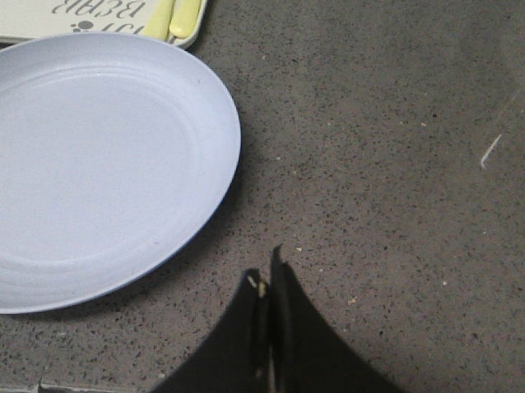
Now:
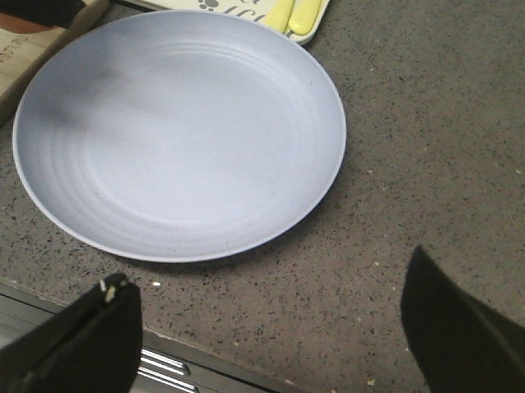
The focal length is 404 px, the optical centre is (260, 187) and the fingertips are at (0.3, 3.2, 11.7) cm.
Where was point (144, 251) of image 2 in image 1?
[36, 301]
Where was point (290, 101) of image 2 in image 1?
[183, 106]
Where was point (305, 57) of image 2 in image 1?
[188, 59]
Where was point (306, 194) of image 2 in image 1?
[212, 197]
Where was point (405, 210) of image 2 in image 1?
[319, 188]
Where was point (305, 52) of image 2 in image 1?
[188, 54]
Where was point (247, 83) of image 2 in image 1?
[134, 97]
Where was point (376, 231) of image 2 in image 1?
[294, 216]
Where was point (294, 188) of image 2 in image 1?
[199, 194]
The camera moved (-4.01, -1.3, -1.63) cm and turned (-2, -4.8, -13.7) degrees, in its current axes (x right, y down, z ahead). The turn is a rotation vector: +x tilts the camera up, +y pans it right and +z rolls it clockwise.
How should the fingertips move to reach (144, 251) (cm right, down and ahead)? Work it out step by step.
Match in image 1: (36, 301)
Lens distortion: small
Without the rotation = (36, 301) rotated by (2, 4.8, 13.7) degrees = (62, 232)
Disparity in x = 62 - 144 = -82 px
Pixels from centre = 62 - 260 = -198 px
Depth = (focal length * move right - pixels from centre * move ahead) / disparity = (404 * (-4.01) - (-198) * (-1.63)) / (-82) = (-1620.04 - 322.74) / (-82) = -1942.78 / (-82) = 23.7 cm
Right of the camera = (x - centre x) * depth / focal length = (144 - 260) * 23.7 / 404 = -6.8 cm
Down from the camera = (y - centre y) * depth / focal length = (251 - 187) * 23.7 / 404 = 3.8 cm
Offset = (right, down, depth) - fingertips = (-6.8, 3.8, 23.7) - (0.3, 3.2, 11.7) = (-7.1, 0.6, 12.0) cm
Between the fingers? no
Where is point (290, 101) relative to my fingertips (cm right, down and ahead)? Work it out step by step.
Match in image 1: (183, 106)
Lens distortion: small
Without the rotation = (183, 106) rotated by (2, 4.8, 13.7) degrees = (240, 80)
Disparity in x = 240 - 290 = -50 px
Pixels from centre = 240 - 260 = -20 px
Depth = (focal length * move right - pixels from centre * move ahead) / disparity = (404 * (-4.01) - (-20) * (-1.63)) / (-50) = (-1620.04 - 32.6) / (-50) = -1652.64 / (-50) = 33.1 cm
Right of the camera = (x - centre x) * depth / focal length = (290 - 260) * 33.1 / 404 = 2.5 cm
Down from the camera = (y - centre y) * depth / focal length = (101 - 187) * 33.1 / 404 = -7.0 cm
Offset = (right, down, depth) - fingertips = (2.5, -7.0, 33.1) - (0.3, 3.2, 11.7) = (2.2, -10.2, 21.4) cm
Between the fingers? no
